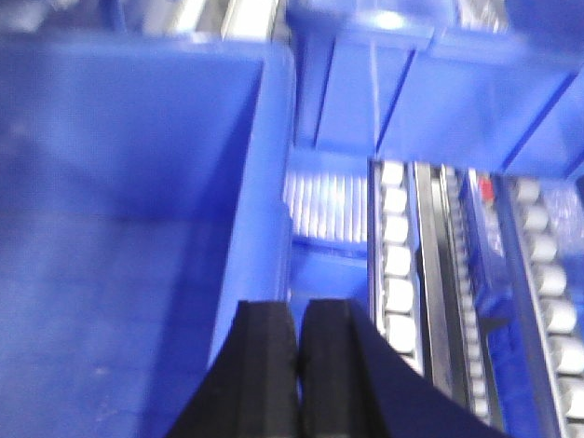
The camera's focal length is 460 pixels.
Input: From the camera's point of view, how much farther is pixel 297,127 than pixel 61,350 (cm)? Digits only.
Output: 13.6
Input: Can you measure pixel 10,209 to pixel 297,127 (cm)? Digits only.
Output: 26.3
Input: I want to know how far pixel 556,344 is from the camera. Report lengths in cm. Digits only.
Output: 40.2
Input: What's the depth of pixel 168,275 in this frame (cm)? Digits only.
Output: 35.2
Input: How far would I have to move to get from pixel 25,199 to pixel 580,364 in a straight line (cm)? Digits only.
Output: 47.5
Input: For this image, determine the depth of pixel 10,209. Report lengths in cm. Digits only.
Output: 37.7
